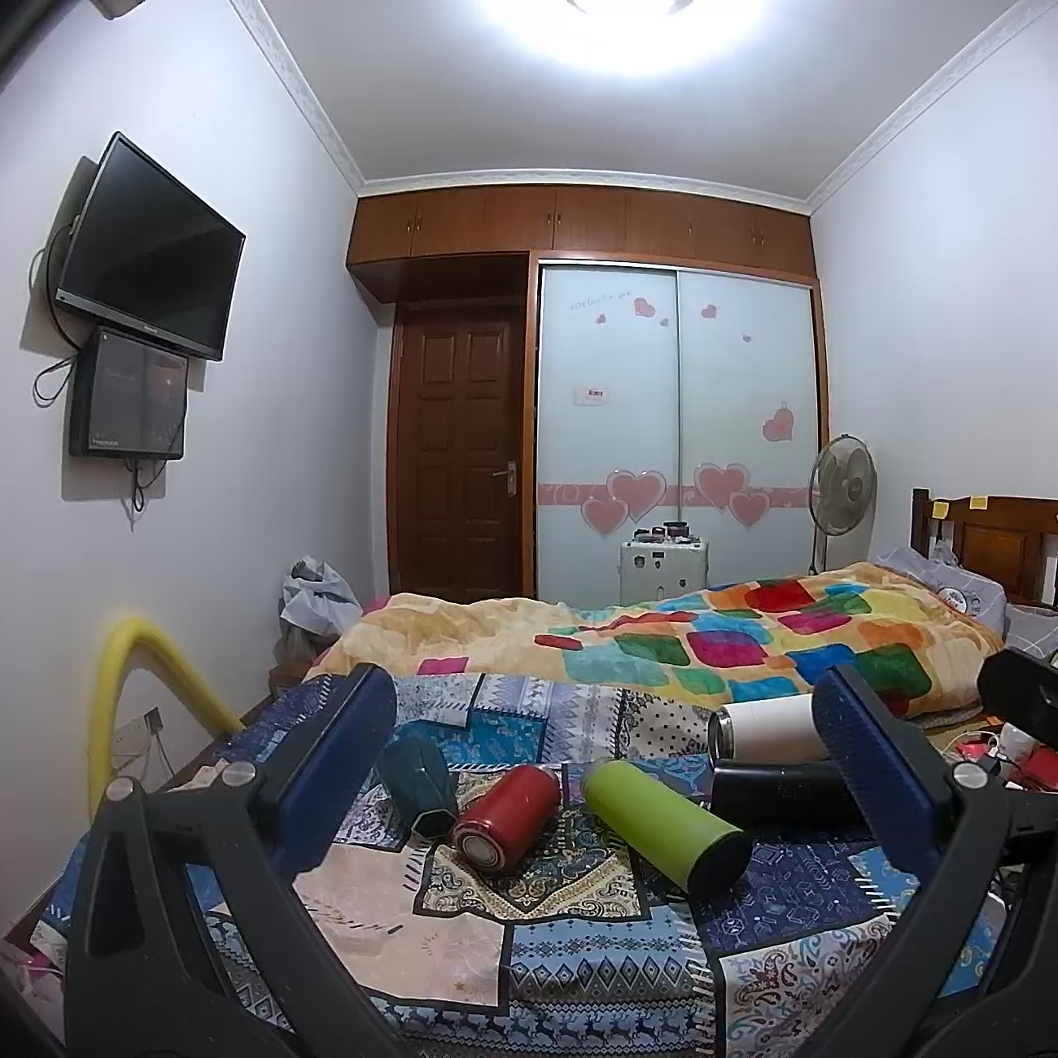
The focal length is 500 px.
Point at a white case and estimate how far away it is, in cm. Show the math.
Position in the image: (666, 566)
Edge pixels: (620, 572), (707, 571)
Span in pixels = sqrt((707 - 620)**2 + (572 - 571)**2) = 87 px
Physical span ~ 35.9 cm
Distance = focal length * physical span / span in pixels = 500 * 35.9 / 87 = 206.3 cm
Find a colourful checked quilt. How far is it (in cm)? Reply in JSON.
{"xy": [767, 644], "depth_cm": 102.0}
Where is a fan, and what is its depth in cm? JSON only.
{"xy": [842, 489], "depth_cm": 189.4}
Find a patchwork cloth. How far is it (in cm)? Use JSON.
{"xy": [523, 937], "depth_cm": 25.7}
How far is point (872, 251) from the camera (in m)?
1.766
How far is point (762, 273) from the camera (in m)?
2.283
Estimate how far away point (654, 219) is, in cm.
221.0
